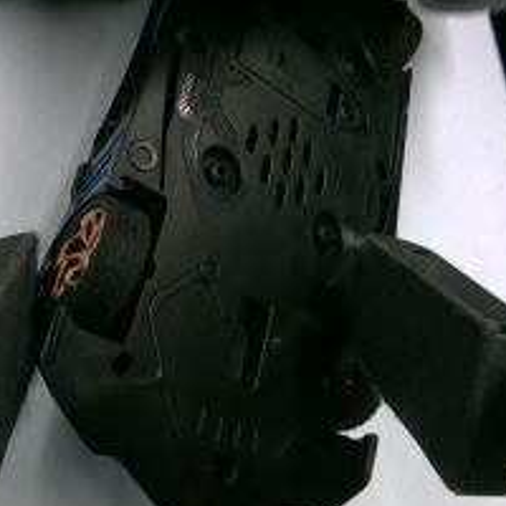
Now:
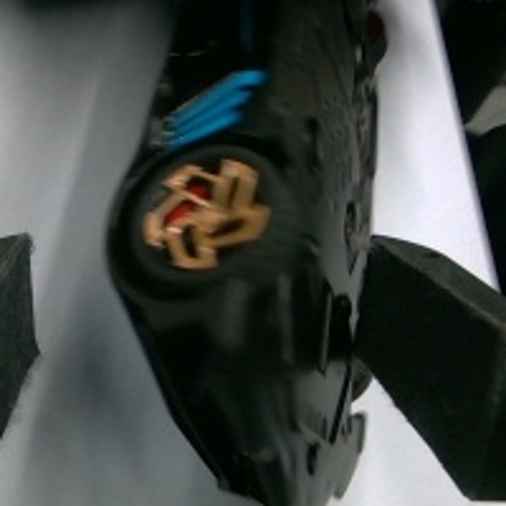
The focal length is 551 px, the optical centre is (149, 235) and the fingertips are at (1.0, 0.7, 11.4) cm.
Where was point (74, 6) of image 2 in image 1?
[85, 3]
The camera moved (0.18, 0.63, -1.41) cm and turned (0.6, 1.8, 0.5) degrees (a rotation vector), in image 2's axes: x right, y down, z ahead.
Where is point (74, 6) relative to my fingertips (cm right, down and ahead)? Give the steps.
Match in image 1: (85, 3)
Lens distortion: small
With the camera's turn undone = (85, 3) rotated by (-0.6, -1.8, -0.5) degrees = (66, 9)
Disparity in x = 66 - 74 = -8 px, too small to triangulate
Depth by eye: about 16.8 cm
Right of the camera = (x - centre x) * depth / focal length = (74 - 149) * 16.8 / 551 = -2.3 cm
Down from the camera = (y - centre y) * depth / focal length = (6 - 235) * 16.8 / 551 = -7.0 cm
Offset = (right, down, depth) - fingertips = (-2.3, -7.0, 16.8) - (1.0, 0.7, 11.4) = (-3.3, -7.7, 5.4) cm
Between the fingers? no
